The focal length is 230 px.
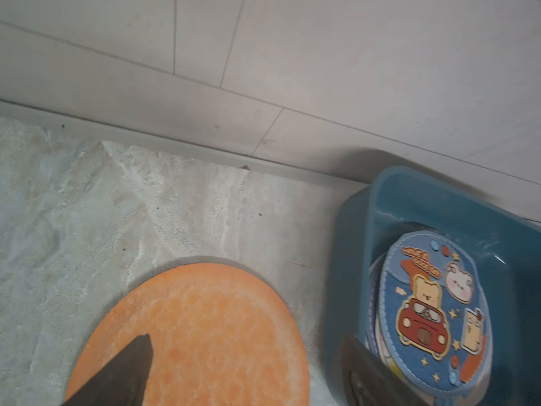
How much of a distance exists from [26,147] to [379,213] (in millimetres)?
386

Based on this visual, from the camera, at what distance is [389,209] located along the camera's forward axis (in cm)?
32.0

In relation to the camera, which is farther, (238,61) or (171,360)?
(171,360)

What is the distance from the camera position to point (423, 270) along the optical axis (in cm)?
29.6

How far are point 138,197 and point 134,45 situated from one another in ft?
0.384

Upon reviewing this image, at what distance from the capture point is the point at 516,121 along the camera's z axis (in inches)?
8.69

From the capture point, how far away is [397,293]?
274 mm

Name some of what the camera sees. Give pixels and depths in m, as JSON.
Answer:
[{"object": "plain orange coaster", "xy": [206, 316], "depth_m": 0.204}, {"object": "blue cartoon animal coaster", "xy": [430, 310], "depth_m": 0.285}]

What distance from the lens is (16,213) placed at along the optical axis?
166mm

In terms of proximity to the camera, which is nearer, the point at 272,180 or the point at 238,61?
the point at 238,61

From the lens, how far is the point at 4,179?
167mm

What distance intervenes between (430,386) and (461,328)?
80 mm

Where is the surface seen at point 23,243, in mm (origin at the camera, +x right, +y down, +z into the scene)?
(-200, 30, 164)

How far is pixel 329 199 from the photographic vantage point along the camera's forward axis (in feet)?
0.968

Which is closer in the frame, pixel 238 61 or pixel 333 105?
pixel 238 61

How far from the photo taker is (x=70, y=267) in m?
0.174

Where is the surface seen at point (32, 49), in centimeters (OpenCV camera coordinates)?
(-16.0, -9.7, 14.0)

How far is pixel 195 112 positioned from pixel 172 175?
62 millimetres
